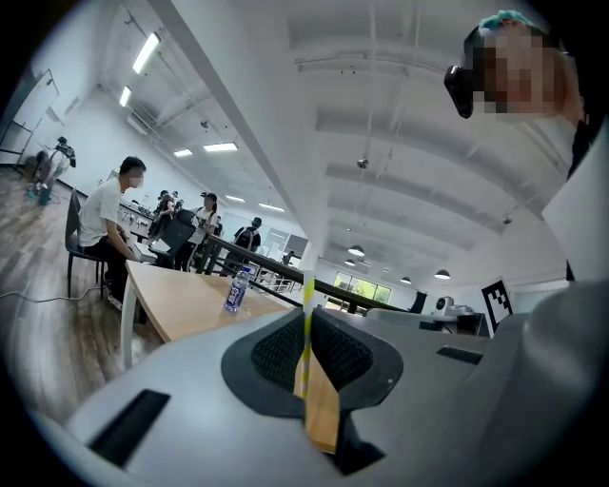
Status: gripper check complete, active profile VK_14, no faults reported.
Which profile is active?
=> VK_14
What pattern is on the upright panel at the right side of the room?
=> Black and white blocky shapes
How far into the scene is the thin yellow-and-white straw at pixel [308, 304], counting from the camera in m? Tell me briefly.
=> Approximately 0.10 meters.
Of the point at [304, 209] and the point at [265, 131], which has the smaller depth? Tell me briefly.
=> The point at [265, 131].
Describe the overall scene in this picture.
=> A gripper with dark jaws is in the foreground of a large, bright room with white walls and ceiling. A plastic bottle stands on a wooden table, and a person in a white shirt sits beside it. More people are in the background, and another person leans in at the upper right.
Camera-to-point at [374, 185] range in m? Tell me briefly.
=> Approximately 3.48 meters.
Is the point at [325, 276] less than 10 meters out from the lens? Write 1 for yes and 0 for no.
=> 1
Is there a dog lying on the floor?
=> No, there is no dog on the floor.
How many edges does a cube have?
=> Twelve edges
